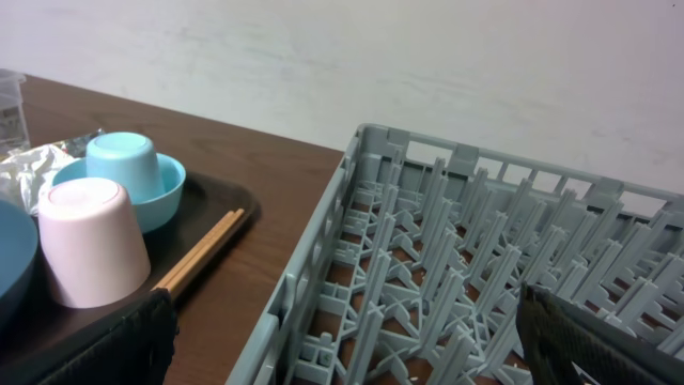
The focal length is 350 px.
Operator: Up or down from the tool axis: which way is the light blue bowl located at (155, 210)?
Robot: down
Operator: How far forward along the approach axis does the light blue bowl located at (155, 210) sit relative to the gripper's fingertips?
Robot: 22.6 cm
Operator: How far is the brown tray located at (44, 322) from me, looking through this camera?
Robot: 25.4 cm
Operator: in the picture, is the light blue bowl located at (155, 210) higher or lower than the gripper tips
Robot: higher
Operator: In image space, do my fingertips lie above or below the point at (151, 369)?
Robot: above
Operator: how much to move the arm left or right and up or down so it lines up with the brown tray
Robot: left: 21.9 cm, then down: 12.3 cm
